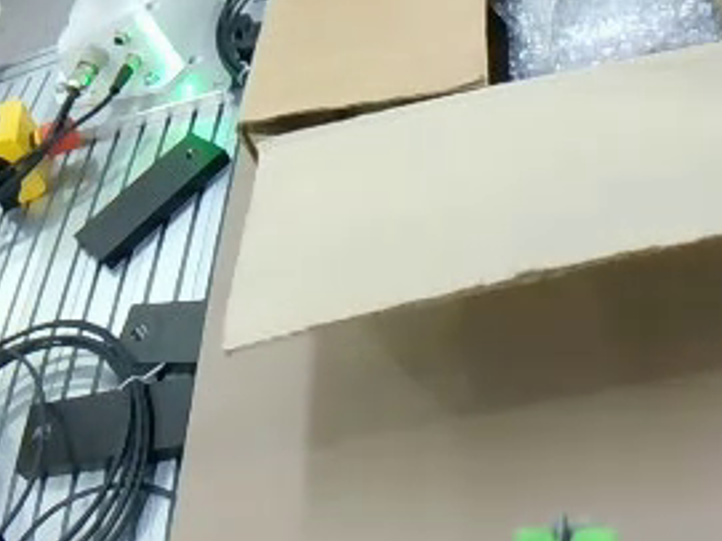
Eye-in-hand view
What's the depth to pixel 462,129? Approx. 40.1 cm
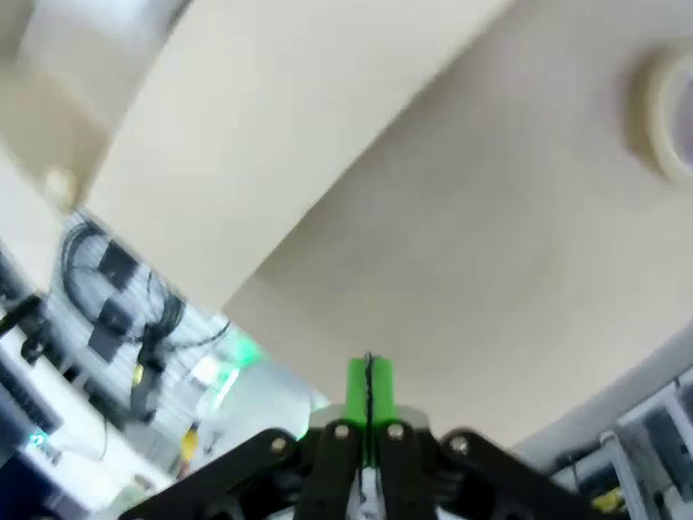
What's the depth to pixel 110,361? Approx. 66.6 cm
